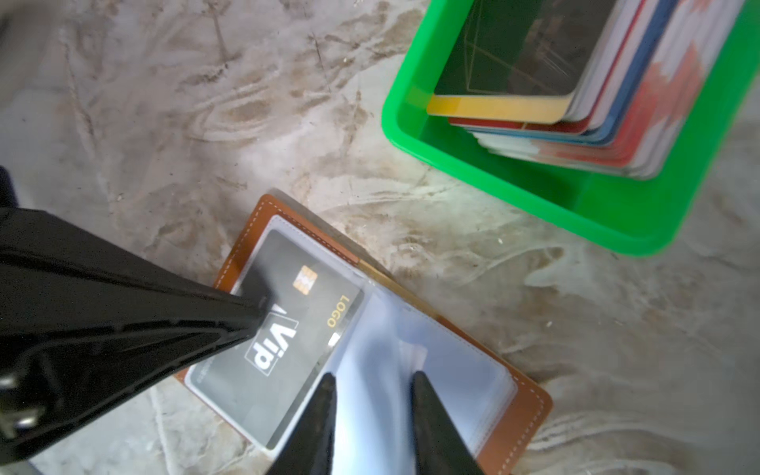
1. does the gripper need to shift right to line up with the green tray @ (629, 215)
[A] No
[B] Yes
B
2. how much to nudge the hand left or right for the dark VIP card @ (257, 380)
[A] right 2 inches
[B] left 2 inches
B
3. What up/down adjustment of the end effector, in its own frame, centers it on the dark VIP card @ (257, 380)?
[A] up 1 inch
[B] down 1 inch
B
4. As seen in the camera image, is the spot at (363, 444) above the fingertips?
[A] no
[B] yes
A
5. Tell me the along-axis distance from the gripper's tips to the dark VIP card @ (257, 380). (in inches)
1 inch
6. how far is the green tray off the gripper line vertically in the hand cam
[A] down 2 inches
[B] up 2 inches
B
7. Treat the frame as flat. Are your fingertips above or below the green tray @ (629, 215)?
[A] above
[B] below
B
